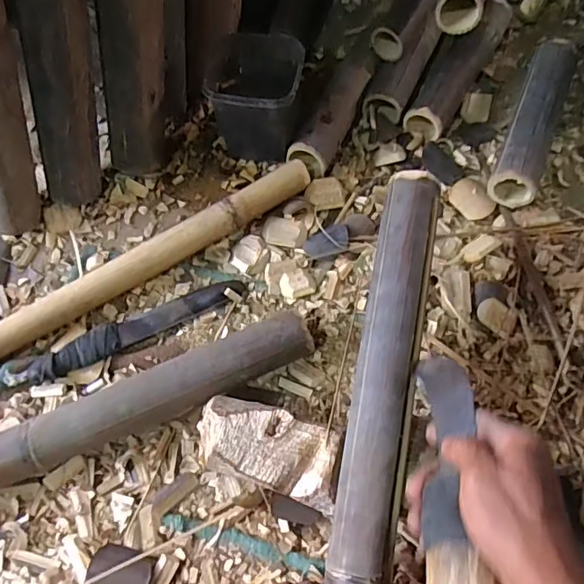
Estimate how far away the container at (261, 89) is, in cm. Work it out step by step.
Opposite edges: (254, 33), (254, 161)
True size ≈ 16.9 cm
Apparent size = 161 - 33 = 128 px
Focal length ≈ 500 px
Distance = focal length * true size / apparent size = 500 * 16.9 / 128 = 66.0 cm
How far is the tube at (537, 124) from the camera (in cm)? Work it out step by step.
Opposite edges: (565, 40), (505, 206)
True size ≈ 23.8 cm
Apparent size = sqrt((565 - 505)^2 + (206 - 40)^2) = 177 px
Distance = focal length * true size / apparent size = 500 * 23.8 / 177 = 67.2 cm
